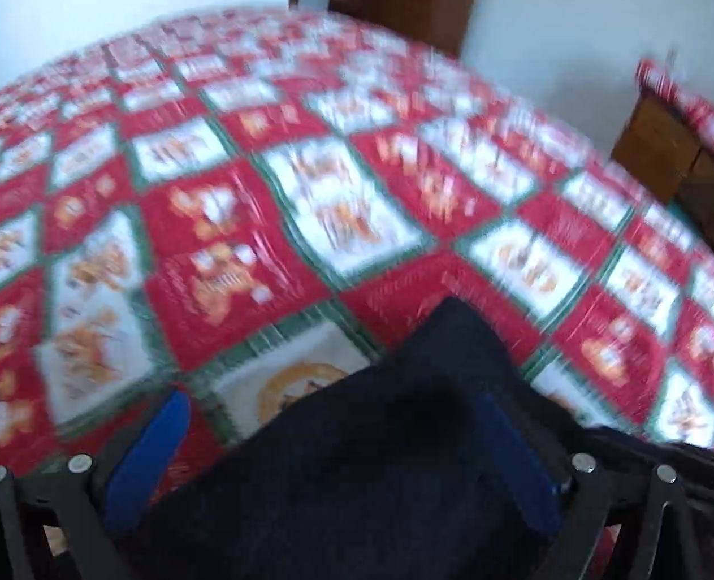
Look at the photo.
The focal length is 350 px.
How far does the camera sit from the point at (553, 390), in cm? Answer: 17.3
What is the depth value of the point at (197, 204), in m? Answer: 0.217
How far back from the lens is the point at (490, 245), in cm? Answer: 24.8
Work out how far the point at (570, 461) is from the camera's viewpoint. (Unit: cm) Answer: 6.7
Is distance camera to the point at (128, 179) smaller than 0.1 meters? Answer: No.
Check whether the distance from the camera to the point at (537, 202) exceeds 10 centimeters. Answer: Yes.
